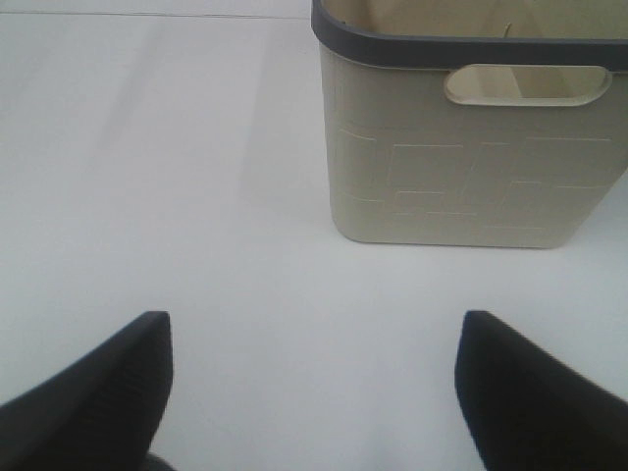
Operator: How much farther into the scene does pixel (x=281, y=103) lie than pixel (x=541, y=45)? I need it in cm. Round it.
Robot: approximately 30 centimeters
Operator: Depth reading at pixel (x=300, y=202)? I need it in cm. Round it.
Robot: approximately 47 centimeters
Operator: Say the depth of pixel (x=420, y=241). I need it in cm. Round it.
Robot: approximately 43 centimeters
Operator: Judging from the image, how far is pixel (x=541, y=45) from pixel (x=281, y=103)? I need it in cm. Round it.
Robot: approximately 34 centimeters
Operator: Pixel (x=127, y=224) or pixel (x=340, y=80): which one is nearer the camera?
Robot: pixel (x=340, y=80)
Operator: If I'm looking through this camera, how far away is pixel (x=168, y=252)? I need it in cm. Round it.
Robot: approximately 43 centimeters
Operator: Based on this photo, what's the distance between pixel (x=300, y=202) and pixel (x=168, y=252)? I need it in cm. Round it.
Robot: approximately 13 centimeters
